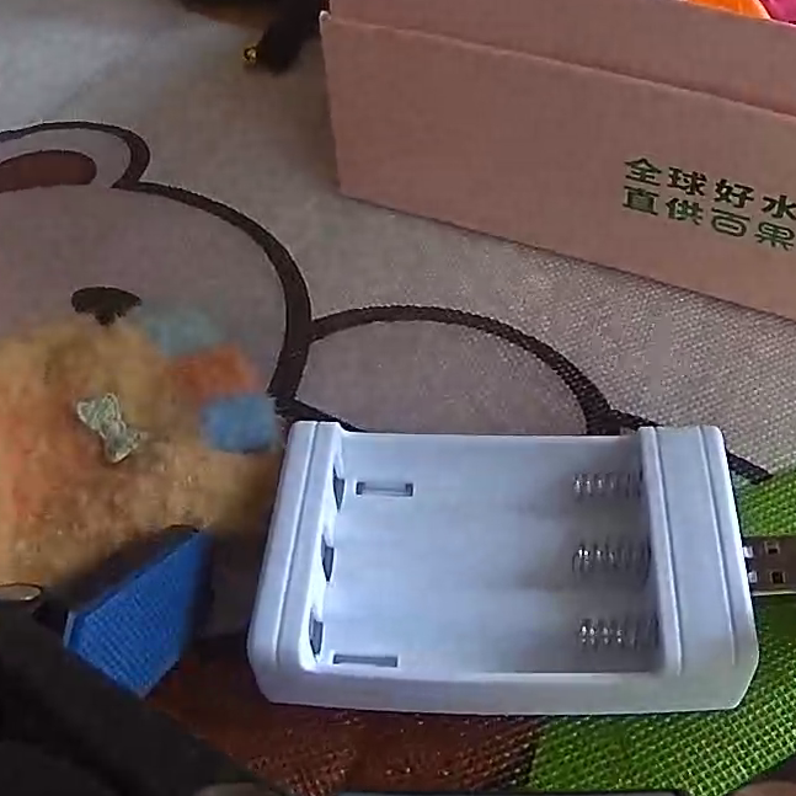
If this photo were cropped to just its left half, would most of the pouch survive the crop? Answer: Yes.
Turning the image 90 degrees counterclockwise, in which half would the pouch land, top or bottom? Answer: Bottom.
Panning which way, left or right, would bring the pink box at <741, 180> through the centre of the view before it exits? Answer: Right.
